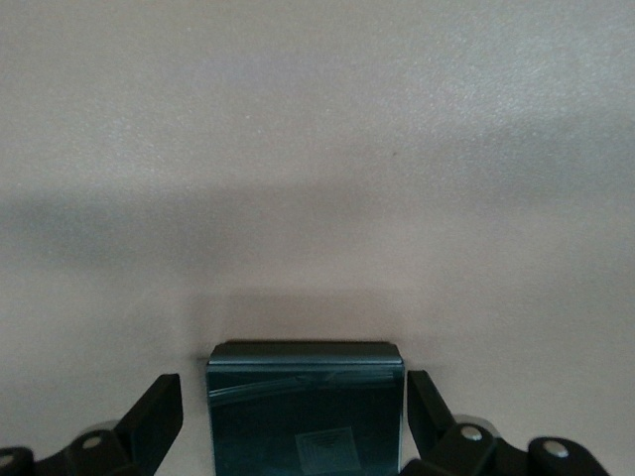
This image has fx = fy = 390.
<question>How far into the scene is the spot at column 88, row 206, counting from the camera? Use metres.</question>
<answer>0.141 m from the camera.</answer>
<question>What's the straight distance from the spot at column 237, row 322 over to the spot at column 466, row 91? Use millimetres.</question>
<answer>Around 118 mm, point to point.</answer>
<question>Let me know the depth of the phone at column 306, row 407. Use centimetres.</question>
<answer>Roughly 13.6 cm from the viewpoint.</answer>
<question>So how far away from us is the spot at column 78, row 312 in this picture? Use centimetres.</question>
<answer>14.9 cm, roughly.</answer>
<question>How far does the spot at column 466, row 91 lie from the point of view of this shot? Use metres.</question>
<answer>Close to 0.131 m.</answer>
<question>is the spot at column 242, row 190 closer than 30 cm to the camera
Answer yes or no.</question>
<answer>Yes.</answer>
